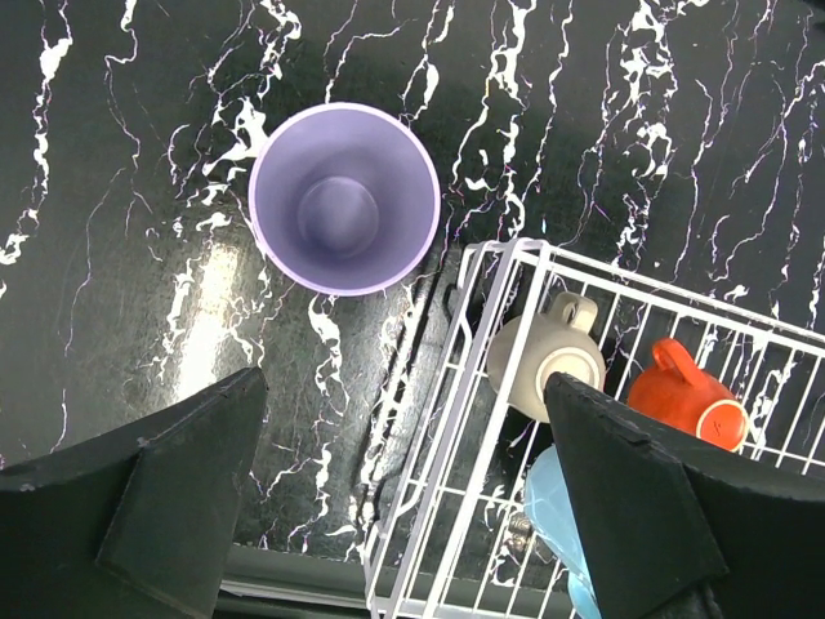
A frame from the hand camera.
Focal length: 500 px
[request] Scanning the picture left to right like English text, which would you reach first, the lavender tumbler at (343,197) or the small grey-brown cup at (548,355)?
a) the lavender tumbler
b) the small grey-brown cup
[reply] a
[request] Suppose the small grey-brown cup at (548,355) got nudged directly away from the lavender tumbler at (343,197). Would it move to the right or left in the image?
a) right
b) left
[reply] a
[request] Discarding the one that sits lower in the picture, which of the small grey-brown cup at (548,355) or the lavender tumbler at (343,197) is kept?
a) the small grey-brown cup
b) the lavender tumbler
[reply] b
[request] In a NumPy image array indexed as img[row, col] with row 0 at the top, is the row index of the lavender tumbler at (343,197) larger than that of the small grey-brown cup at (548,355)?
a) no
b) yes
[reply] a
